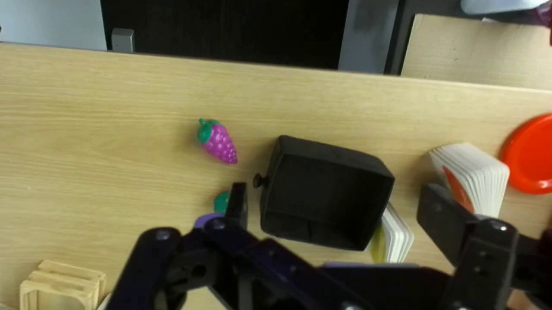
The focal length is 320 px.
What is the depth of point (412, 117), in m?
0.467
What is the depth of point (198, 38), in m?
1.204
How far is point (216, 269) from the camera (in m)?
0.116
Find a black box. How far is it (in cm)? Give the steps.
Location: (334, 154)
Endpoints: (262, 182), (384, 208)
Size in the image = √((384 − 262)² + (208 − 182)²) = 125 px
Real size ≈ 18.2 cm
Depth = focal length × real size / size in the image = 320 × 18.2 / 125 = 46.6 cm
